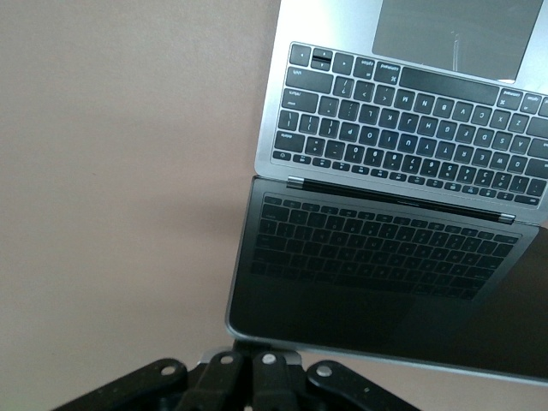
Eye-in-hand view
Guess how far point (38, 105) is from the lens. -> Estimated at 29.0 cm.
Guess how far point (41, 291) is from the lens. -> Estimated at 33.4 cm.
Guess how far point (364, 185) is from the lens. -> Estimated at 31.5 cm.
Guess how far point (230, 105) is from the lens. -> Estimated at 29.8 cm.
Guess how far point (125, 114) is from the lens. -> Estimated at 29.5 cm.
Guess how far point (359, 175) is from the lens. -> Estimated at 31.3 cm.
